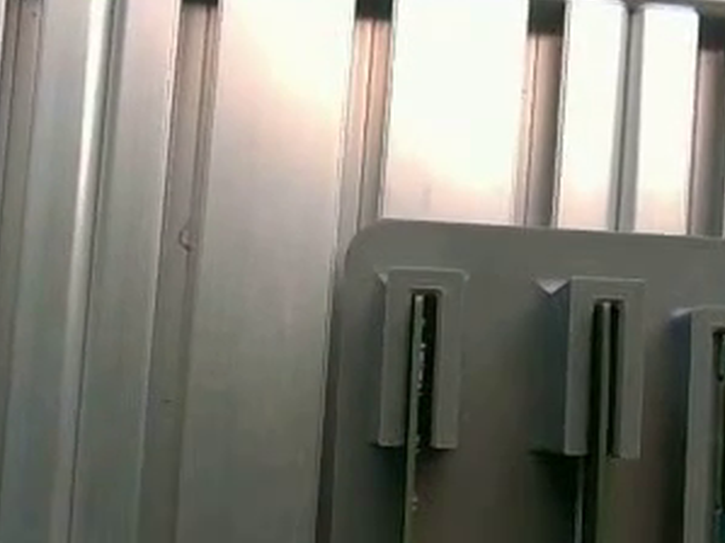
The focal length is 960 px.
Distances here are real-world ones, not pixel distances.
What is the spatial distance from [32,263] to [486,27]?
0.117 metres

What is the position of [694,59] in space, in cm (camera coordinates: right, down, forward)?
(7.8, -4.9, 22.8)

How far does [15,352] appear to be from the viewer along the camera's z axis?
216 mm

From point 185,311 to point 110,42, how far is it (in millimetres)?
65

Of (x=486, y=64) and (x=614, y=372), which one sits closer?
(x=614, y=372)

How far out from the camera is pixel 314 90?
0.740 feet

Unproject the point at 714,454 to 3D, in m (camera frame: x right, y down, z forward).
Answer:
(0.074, 0.038, 0.195)

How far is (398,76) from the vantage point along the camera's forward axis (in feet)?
0.742

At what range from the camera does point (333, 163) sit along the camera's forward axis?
222 mm

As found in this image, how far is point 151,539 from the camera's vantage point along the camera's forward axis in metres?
0.208

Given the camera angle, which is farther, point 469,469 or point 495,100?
point 495,100

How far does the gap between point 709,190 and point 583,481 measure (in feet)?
0.256

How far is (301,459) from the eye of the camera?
0.210m

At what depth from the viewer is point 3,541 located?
20.8cm

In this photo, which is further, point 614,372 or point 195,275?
point 195,275

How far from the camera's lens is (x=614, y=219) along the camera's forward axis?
0.221 metres

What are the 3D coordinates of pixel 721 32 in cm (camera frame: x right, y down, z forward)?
(8.5, -5.6, 23.2)

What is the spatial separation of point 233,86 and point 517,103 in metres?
0.065

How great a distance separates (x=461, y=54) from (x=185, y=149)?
0.067 meters

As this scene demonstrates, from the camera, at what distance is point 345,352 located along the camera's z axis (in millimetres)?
213

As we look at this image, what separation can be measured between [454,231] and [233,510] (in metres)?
0.079
